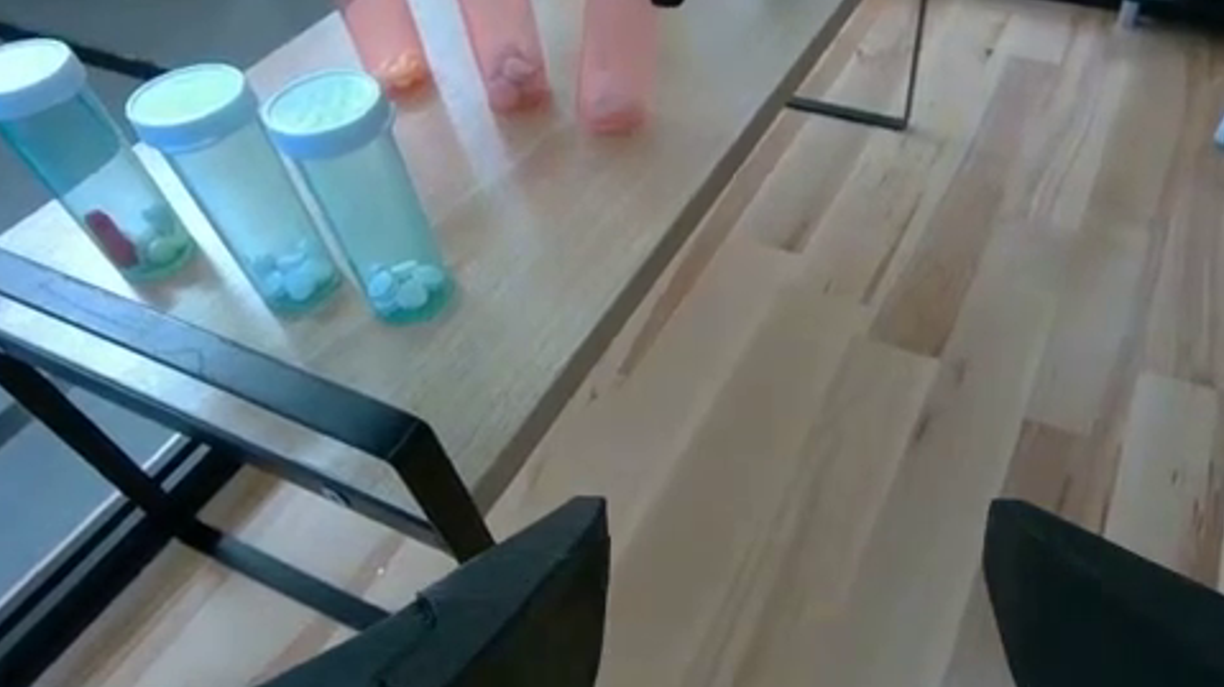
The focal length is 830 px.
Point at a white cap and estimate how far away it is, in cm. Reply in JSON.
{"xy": [328, 116], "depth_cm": 19.1}
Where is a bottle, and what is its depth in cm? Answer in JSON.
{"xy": [21, 90], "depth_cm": 19.6}
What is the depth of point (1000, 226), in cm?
45.6
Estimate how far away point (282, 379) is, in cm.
16.8
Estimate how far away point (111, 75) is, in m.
2.257
